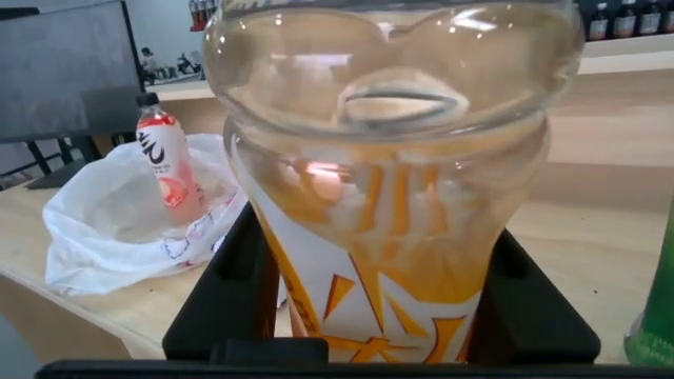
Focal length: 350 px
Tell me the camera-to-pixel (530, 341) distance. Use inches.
2.5 in

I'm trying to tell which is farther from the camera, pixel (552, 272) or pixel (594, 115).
pixel (594, 115)

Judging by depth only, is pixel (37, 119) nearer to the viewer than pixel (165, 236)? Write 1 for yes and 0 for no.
0

